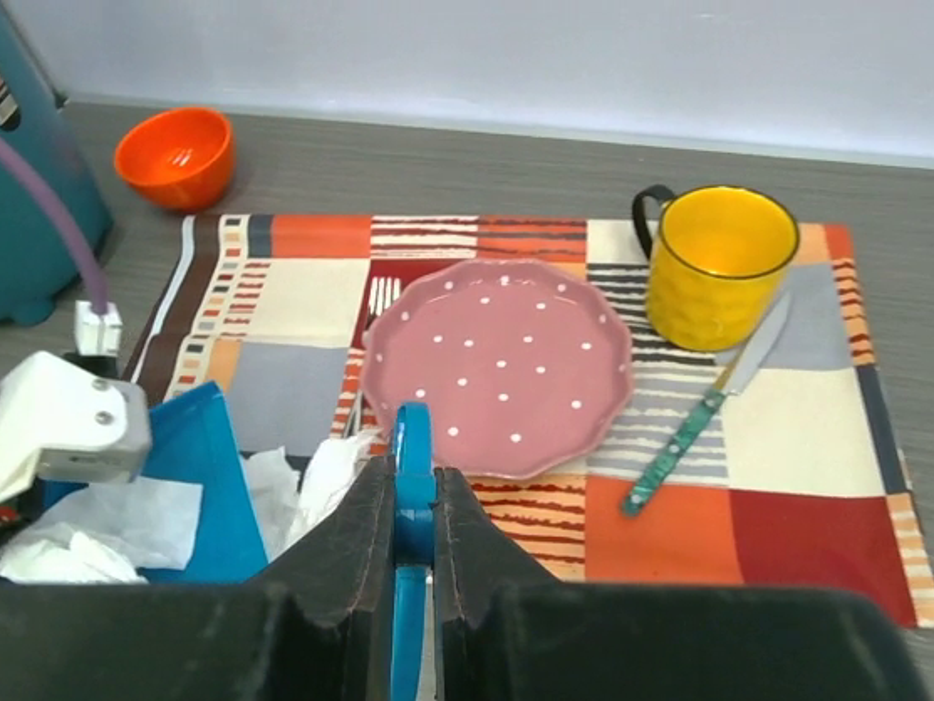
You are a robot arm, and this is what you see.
- Please compare the orange bowl and the knife and say which is nearer to the camera.
- The knife is in front.
- Report the point-to-point distance between the orange bowl at (x=176, y=158) and the thin blue tool handle at (x=664, y=462). Use cm. No need to be exact.
- Roughly 53 cm in a straight line.
- With the gripper opened to 20 cm, will the orange bowl fit between the fingers?
- Yep
